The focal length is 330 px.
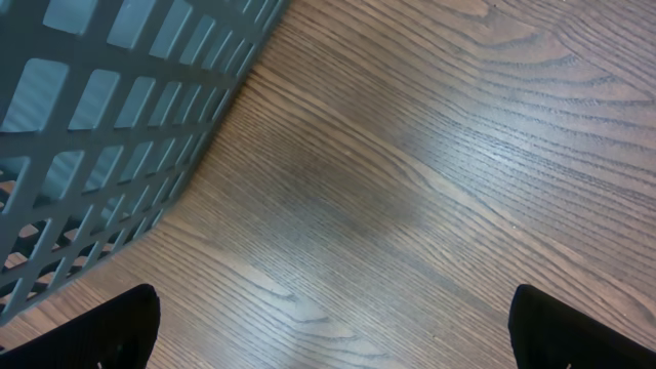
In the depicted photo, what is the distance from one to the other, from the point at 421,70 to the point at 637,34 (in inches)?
5.79

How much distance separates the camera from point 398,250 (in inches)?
11.17

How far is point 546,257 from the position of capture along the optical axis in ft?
0.870

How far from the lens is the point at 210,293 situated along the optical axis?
322 millimetres

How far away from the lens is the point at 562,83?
244 millimetres

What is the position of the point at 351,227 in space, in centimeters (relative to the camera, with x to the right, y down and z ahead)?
(1.9, 3.6, 28.7)

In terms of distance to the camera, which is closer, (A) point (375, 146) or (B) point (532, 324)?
(B) point (532, 324)

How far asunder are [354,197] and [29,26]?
22.2 centimetres

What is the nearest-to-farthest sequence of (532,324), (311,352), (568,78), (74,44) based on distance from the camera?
(532,324) < (74,44) < (568,78) < (311,352)

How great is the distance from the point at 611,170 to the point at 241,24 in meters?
0.287

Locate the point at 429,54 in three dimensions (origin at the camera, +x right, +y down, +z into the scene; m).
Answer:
(0.078, -0.101, 0.255)

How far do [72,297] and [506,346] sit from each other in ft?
1.387

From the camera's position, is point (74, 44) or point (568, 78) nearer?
point (74, 44)

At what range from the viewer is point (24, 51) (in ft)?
0.336

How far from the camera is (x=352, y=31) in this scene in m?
0.262

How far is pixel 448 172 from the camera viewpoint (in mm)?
267

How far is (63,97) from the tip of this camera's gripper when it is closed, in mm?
125

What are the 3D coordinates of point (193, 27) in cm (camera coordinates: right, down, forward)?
(-7.0, -8.1, 17.0)

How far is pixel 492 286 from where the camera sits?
0.905ft

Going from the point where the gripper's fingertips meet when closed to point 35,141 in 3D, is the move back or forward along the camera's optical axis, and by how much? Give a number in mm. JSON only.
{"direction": "forward", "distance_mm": 30}

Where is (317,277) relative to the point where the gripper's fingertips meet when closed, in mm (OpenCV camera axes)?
(-10, 49, 205)

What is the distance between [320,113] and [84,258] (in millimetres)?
197

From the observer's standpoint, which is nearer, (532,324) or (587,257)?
(532,324)

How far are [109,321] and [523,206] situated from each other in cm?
27.7

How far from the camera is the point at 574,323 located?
7.1 cm

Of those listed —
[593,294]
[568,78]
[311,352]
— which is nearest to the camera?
[568,78]

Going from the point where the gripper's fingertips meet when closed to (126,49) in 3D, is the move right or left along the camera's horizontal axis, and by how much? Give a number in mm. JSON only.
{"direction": "left", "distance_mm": 85}
